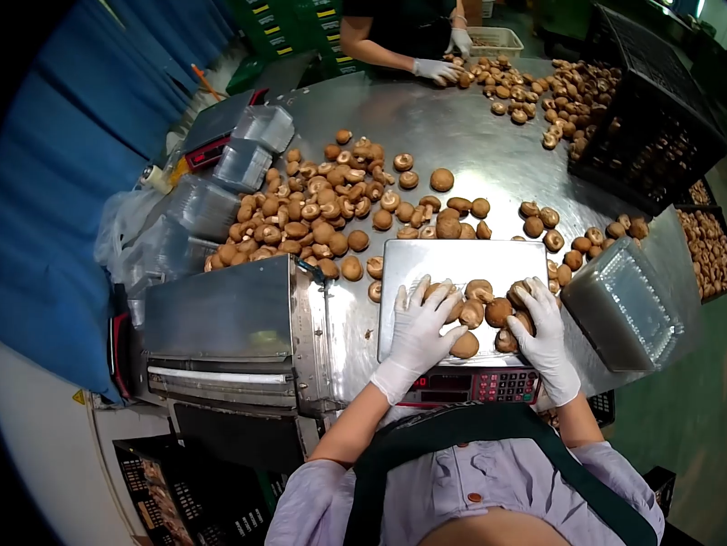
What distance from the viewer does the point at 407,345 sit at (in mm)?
365

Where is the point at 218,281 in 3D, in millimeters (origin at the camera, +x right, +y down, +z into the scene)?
(-295, 14, 510)

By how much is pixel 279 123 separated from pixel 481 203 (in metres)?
0.59

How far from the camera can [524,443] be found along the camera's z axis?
21.8 centimetres

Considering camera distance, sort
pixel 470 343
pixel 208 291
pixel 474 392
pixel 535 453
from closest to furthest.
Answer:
pixel 535 453 < pixel 470 343 < pixel 474 392 < pixel 208 291

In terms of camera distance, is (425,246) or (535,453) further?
(425,246)

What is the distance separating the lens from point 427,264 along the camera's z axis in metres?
0.48

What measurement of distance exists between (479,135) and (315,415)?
2.486 ft

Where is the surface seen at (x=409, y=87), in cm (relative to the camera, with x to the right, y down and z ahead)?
(12.4, -58.7, 73.1)

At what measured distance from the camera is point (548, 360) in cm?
32.2

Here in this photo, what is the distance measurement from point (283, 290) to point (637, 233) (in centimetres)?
80.1

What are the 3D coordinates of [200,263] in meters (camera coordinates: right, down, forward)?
(-0.436, -0.027, 0.651)

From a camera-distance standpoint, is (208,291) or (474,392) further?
(208,291)

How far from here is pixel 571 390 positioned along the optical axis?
0.982 ft

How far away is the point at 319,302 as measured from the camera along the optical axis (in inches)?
22.76

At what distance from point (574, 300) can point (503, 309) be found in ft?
0.68

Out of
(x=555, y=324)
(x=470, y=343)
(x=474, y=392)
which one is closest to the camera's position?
(x=555, y=324)

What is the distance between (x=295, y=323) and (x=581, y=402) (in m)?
0.49

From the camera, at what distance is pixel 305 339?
48.8 centimetres

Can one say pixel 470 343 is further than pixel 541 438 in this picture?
Yes

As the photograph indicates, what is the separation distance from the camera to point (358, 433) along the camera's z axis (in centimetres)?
34.2

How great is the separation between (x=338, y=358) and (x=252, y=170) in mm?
544

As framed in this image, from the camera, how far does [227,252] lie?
60.8 centimetres
